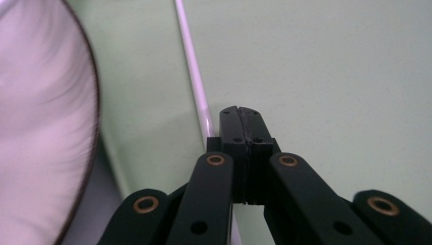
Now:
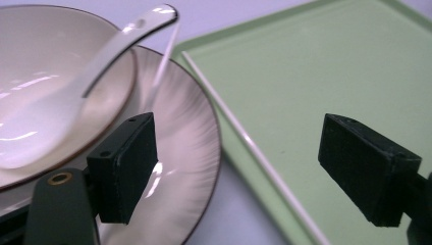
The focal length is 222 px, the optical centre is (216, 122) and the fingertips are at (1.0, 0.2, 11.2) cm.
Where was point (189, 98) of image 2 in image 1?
[72, 70]
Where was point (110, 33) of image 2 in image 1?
out of view
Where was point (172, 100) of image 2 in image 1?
[49, 66]
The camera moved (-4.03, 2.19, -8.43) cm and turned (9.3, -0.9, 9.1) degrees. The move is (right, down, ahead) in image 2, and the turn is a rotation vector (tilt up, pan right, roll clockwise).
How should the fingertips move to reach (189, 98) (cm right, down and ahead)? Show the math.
In image 1: (72, 70)
Lens distortion: small
With the camera's turn undone = (72, 70) rotated by (-9.3, 0.9, -9.1) degrees = (76, 129)
Shift in x = 76 - 189 = -113 px
Pixels from centre = 76 - 216 = -140 px
Depth = (focal length * move right - pixels from centre * move ahead) / shift = (222 * (-4.03) - (-140) * (-8.43)) / (-113) = (-894.66 - 1180.2) / (-113) = -2074.86 / (-113) = 18.4 cm
Right of the camera = (x - centre x) * depth / focal length = (189 - 216) * 18.4 / 222 = -2.2 cm
Down from the camera = (y - centre y) * depth / focal length = (98 - 122) * 18.4 / 222 = -2.0 cm
From the fingertips = (right, down, depth) - fingertips = (-2.2, -2.0, 18.4) - (1.0, 0.2, 11.2) = (-3.2, -2.2, 7.2) cm
Is that point where the fingertips would close? no
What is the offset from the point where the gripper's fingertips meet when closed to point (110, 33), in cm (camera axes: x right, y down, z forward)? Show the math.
In image 1: out of view, so can't triangulate
Estimated depth ~ 14.1 cm
Right of the camera = (x - centre x) * depth / focal length = (110 - 216) * 14.1 / 222 = -6.7 cm
Down from the camera = (y - centre y) * depth / focal length = (33 - 122) * 14.1 / 222 = -5.7 cm
From the fingertips = (right, down, depth) - fingertips = (-6.7, -5.7, 14.1) - (1.0, 0.2, 11.2) = (-7.7, -5.9, 2.9) cm
Is that point where the fingertips would close? no
